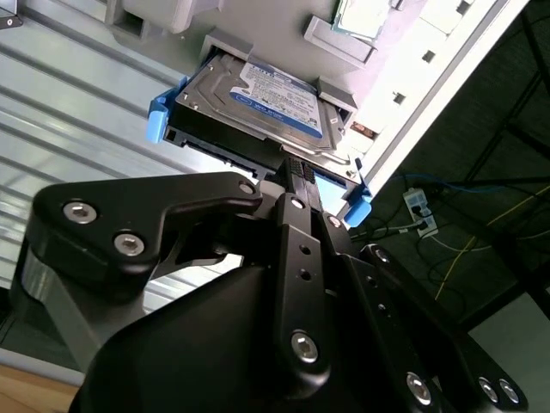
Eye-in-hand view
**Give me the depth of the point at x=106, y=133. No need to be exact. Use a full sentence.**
The point at x=106, y=133 is at a depth of 33cm.

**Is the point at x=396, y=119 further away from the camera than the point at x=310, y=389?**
Yes.

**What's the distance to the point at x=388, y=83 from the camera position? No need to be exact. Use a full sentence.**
The photo places the point at x=388, y=83 at a depth of 30cm.

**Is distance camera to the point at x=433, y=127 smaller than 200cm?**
Yes.

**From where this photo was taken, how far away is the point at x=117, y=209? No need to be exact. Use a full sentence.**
The depth of the point at x=117, y=209 is 8cm.

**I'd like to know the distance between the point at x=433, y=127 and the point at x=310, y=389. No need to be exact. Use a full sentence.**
The real-world distance between the point at x=433, y=127 and the point at x=310, y=389 is approximately 122cm.

